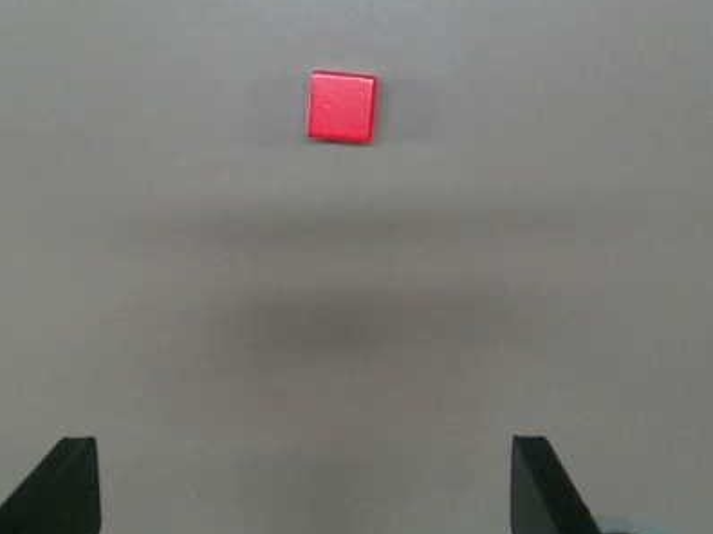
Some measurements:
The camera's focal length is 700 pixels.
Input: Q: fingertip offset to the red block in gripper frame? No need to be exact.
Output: right: 0 cm, up: 9 cm, forward: 39 cm
